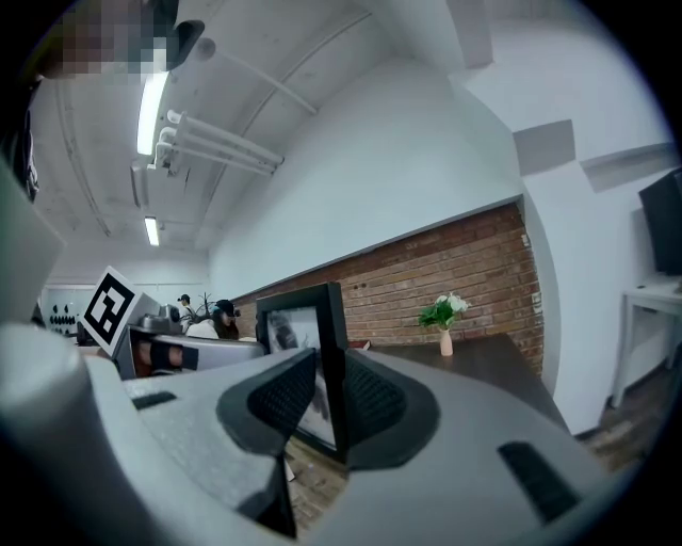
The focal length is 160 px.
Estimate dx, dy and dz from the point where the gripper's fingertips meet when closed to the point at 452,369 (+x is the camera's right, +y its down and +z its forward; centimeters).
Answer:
(51.2, 35.9, 41.0)

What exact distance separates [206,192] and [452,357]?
347.9cm

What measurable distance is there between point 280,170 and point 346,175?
1005mm

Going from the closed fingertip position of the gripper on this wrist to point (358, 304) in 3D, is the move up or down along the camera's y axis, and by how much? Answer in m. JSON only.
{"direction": "down", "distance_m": 0.199}

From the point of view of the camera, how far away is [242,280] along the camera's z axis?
7.191ft

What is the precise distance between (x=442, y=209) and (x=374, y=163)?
0.550m

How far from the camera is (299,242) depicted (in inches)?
55.05

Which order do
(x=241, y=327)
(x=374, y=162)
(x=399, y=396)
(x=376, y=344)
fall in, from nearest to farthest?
(x=399, y=396) → (x=374, y=162) → (x=376, y=344) → (x=241, y=327)

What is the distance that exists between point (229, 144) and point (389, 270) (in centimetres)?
206.0

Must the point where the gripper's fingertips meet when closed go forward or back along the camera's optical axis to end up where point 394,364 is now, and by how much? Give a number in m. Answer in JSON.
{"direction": "back", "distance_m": 0.019}

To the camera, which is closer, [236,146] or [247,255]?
[236,146]

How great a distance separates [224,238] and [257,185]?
1500 mm

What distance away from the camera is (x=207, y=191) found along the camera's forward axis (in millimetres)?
2082

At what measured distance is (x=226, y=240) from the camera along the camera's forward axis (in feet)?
8.978

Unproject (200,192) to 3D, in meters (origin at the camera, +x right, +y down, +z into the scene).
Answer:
(-2.141, -1.292, 2.048)

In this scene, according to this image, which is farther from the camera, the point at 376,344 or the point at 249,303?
the point at 249,303

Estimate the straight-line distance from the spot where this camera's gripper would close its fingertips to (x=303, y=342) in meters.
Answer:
0.014

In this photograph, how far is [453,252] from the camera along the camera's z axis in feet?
2.600

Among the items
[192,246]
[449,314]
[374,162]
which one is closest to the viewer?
[449,314]

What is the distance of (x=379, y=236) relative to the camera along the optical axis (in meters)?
0.944

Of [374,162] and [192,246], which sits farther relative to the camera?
[192,246]

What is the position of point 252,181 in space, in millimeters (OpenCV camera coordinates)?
(-1206, -1358, 2115)

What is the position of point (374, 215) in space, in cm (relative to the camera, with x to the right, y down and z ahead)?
(27.1, -34.8, 96.3)

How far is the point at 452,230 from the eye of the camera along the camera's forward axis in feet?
2.604

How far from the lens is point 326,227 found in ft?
3.961

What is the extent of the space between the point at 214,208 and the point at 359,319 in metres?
3.015

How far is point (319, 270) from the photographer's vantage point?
144.4cm
